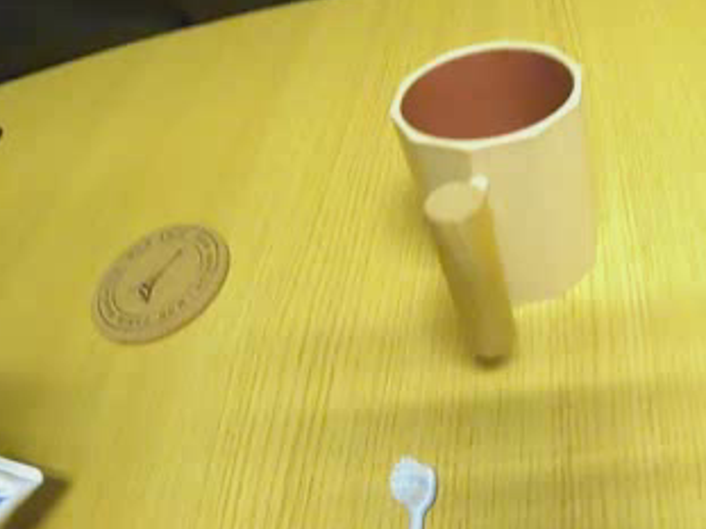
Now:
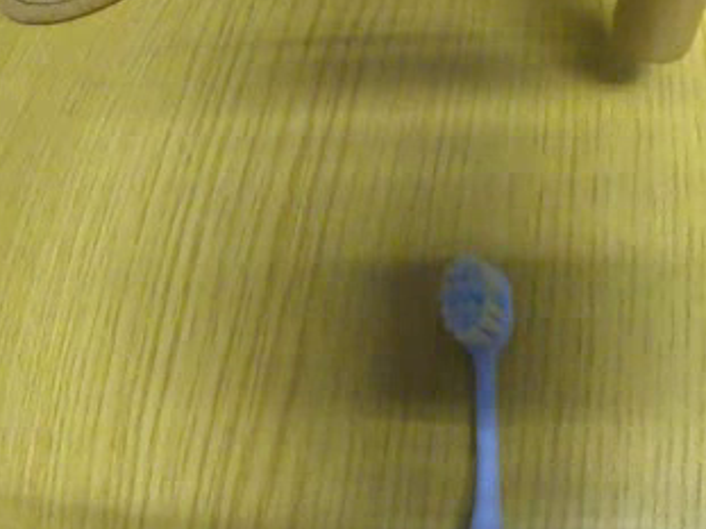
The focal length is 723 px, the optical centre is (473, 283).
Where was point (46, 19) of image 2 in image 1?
[132, 341]
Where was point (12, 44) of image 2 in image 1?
[111, 357]
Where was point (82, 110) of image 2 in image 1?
[165, 405]
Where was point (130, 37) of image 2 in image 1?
[190, 355]
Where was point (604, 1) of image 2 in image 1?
[489, 303]
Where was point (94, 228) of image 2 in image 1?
[179, 482]
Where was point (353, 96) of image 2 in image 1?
[331, 392]
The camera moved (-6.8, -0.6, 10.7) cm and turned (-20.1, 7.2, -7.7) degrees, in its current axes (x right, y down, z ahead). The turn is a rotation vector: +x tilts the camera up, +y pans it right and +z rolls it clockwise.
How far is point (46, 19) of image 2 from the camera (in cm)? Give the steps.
Match in image 1: (132, 341)
Lens distortion: too large to triangulate
Depth ≈ 21.2 cm
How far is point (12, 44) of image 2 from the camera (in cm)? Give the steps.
Match in image 1: (111, 357)
Lens distortion: too large to triangulate
Depth ≈ 20.9 cm
